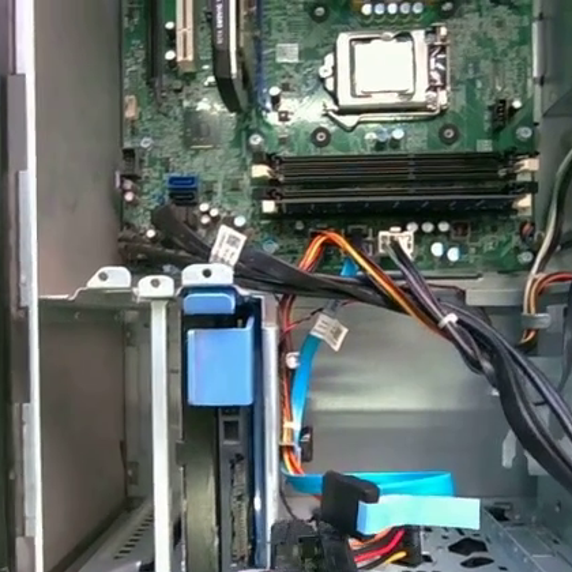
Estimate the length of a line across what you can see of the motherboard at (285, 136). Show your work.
Real size ≈ 24.4 cm
Opposite edges: (124, 136), (535, 136)
Apparent size = 535 − 124 = 411 px
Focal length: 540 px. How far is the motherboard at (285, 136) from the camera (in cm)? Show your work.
Depth = focal length × real size / apparent size = 540 × 24.4 / 411 = 32.1 cm
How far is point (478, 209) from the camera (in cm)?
31.5
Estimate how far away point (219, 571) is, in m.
0.19
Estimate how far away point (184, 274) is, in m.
0.18
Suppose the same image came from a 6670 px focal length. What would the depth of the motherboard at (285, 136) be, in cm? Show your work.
Depth = focal length × real size / apparent size = 6670 × 24.4 / 411 = 396.0 cm
